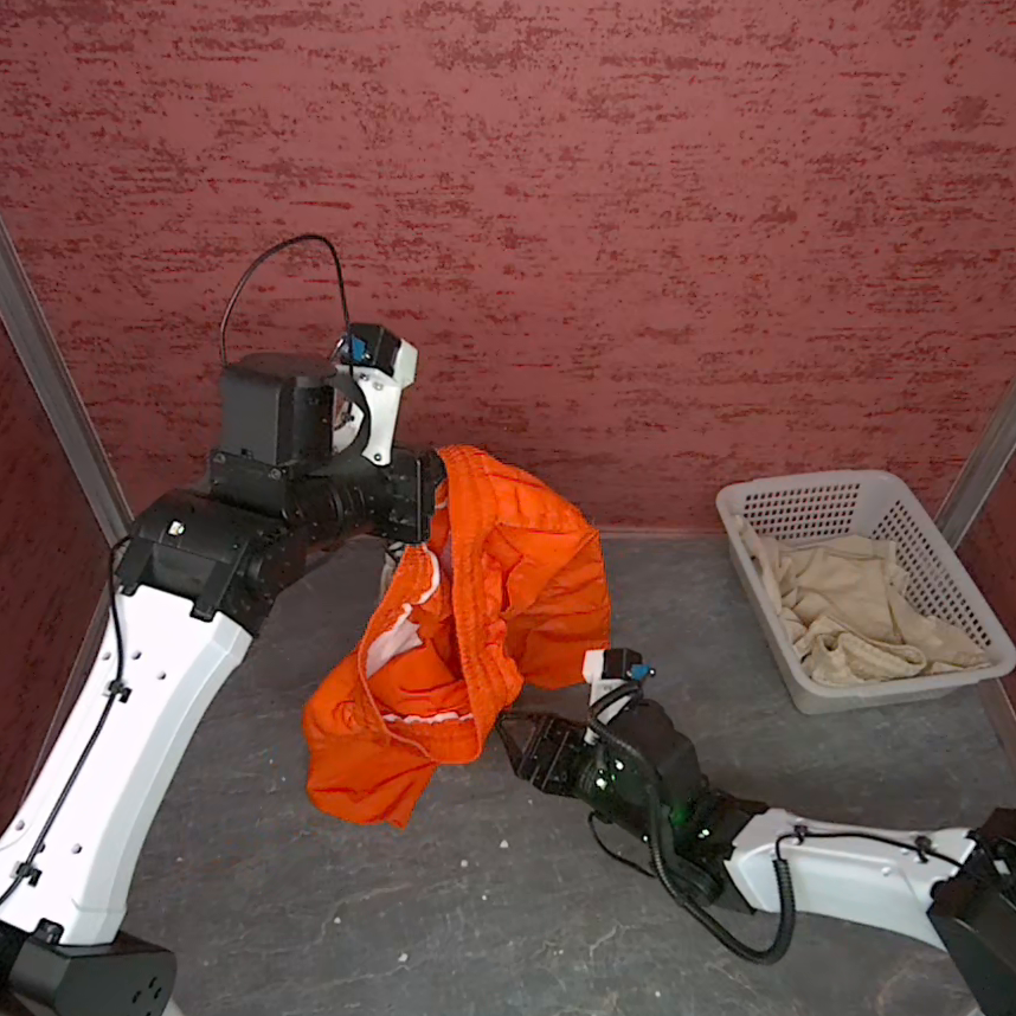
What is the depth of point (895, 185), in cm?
88.6
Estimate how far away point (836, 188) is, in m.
0.886
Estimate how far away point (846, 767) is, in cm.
100.8
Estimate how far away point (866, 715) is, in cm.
105.2
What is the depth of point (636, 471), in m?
1.183
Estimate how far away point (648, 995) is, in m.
0.841
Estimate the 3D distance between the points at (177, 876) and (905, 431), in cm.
104.9
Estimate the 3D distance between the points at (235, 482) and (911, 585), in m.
0.937
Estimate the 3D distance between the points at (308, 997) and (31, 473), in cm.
70.0
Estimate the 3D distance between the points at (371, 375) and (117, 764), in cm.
30.4
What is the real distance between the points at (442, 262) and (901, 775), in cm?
78.9
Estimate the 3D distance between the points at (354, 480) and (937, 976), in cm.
75.6
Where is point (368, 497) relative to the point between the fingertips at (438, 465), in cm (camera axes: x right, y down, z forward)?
-4.0, 4.2, -11.3
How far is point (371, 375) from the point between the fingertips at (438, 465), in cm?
12.8
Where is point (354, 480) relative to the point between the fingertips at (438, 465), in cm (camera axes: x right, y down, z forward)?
-4.9, 3.1, -12.0
